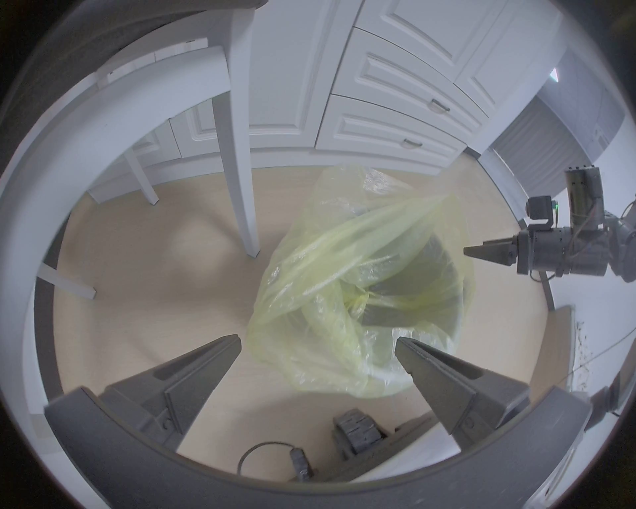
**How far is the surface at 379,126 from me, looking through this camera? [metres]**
Its depth is about 0.469 m.

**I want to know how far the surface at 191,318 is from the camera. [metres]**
Close to 0.308 m.

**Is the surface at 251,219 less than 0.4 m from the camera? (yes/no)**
yes

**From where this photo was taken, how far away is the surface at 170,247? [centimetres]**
The camera is 35.3 cm from the surface at 170,247.

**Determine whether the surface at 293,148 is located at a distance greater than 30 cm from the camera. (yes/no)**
yes

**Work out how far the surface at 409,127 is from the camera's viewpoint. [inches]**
Looks like 19.1 in.

